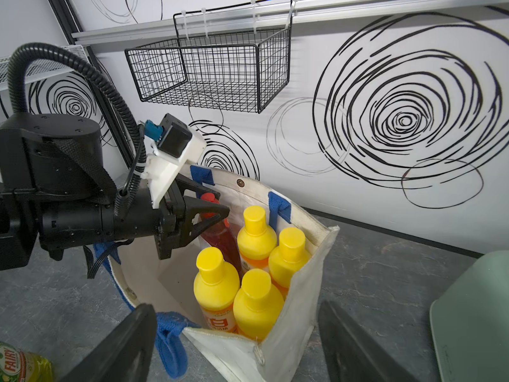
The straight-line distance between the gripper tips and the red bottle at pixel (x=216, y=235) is 22.8 centimetres.
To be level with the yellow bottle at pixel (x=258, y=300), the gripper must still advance 6.5 centimetres.
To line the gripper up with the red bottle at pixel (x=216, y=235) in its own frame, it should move 3.3 centimetres left and 11.2 centimetres down.
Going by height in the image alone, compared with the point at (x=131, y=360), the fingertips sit higher.
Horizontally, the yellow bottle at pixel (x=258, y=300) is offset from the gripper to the right.
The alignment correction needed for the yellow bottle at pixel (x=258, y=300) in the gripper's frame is 1.8 centimetres right and 7.7 centimetres down.
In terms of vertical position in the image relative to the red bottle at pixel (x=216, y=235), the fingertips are further down.
